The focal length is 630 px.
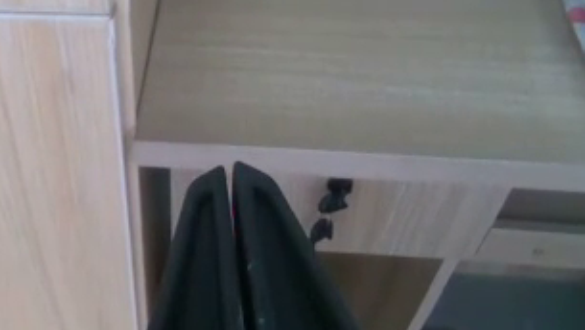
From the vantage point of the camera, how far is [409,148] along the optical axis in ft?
1.658

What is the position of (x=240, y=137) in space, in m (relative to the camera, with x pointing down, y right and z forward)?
(-0.020, -0.041, 0.488)

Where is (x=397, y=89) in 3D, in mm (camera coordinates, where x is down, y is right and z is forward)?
(-61, 84, 552)

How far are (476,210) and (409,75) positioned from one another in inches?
4.96

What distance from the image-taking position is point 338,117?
518mm

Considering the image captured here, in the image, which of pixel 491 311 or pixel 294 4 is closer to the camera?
pixel 294 4

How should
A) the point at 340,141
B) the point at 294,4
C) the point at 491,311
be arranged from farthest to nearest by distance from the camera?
the point at 491,311 → the point at 294,4 → the point at 340,141

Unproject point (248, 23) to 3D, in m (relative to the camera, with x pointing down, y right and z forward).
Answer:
(-0.129, -0.043, 0.591)

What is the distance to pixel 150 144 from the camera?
472 millimetres

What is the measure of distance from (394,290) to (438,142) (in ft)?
0.944

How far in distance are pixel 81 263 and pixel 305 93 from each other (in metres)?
0.259

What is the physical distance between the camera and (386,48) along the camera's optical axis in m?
0.590

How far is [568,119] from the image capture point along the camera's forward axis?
554 mm

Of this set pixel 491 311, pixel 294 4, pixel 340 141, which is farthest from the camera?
pixel 491 311

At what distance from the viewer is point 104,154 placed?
47.2 cm

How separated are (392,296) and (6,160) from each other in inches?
18.75

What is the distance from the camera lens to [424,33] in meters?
0.613

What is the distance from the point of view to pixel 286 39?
0.582 m

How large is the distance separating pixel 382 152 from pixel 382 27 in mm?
162

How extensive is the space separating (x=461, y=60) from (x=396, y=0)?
99 millimetres

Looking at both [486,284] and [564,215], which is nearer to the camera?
[564,215]

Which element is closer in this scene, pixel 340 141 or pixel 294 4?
pixel 340 141

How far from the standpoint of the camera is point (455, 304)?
117.6cm
